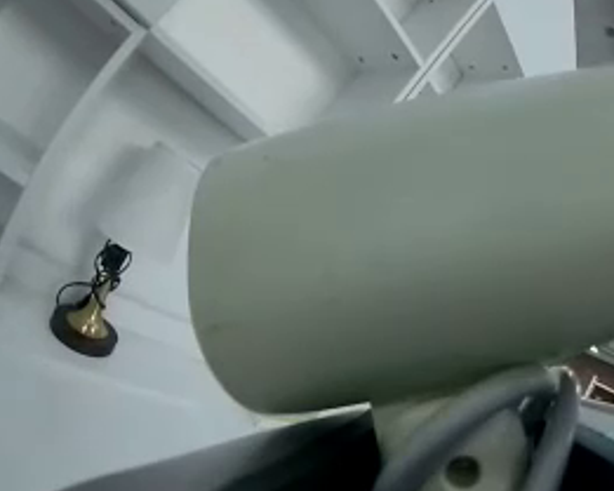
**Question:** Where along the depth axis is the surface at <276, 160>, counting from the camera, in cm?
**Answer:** 9.3

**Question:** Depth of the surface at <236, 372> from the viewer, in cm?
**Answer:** 9.2

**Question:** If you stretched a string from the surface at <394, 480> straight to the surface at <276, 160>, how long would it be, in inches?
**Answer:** 3.3

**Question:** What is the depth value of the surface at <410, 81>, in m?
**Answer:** 0.665

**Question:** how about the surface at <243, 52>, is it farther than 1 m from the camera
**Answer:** Nope.

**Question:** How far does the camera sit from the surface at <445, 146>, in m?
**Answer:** 0.074

